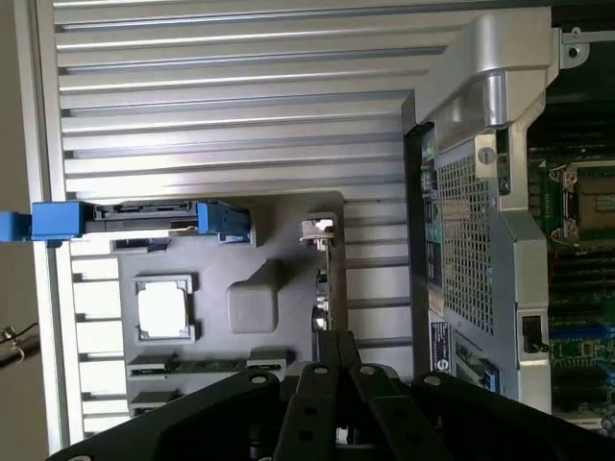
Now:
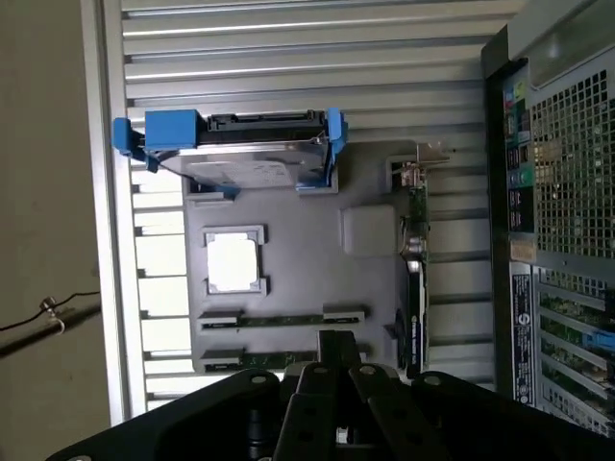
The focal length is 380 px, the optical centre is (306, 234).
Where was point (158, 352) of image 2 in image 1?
[95, 393]
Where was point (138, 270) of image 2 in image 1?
[77, 314]
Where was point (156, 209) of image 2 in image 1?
[92, 257]
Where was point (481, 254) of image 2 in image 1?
[403, 300]
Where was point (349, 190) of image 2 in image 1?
[273, 241]
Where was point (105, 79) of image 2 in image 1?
[43, 130]
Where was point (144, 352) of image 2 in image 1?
[82, 393]
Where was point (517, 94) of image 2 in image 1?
[429, 153]
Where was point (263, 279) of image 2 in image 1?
[192, 326]
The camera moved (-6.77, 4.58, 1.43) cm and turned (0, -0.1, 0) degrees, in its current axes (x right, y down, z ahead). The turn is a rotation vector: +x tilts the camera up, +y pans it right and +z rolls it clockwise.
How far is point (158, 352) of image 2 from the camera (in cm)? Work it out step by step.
Match in image 1: (95, 393)
Lens distortion: small
Without the rotation = (95, 393) rotated by (0, 0.1, 0) degrees = (96, 393)
Shift in x = 96 - 158 = -62 px
Pixels from centre = 96 - 306 = -210 px
Depth = (focal length · move right - pixels from centre · move ahead) / shift = (380 · (-6.77) - (-210) · 1.43) / (-62) = (-2572.6 - (-300.3)) / (-62) = -2272.3 / (-62) = 36.7 cm
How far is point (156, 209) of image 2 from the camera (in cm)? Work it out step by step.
Match in image 1: (92, 257)
Lens distortion: small
Without the rotation = (92, 257) rotated by (0, 0.1, 0) degrees = (93, 257)
Shift in x = 93 - 156 = -63 px
Pixels from centre = 93 - 306 = -213 px
Depth = (focal length · move right - pixels from centre · move ahead) / shift = (380 · (-6.77) - (-213) · 1.43) / (-63) = (-2572.6 - (-304.59)) / (-63) = -2268.01 / (-63) = 36.0 cm
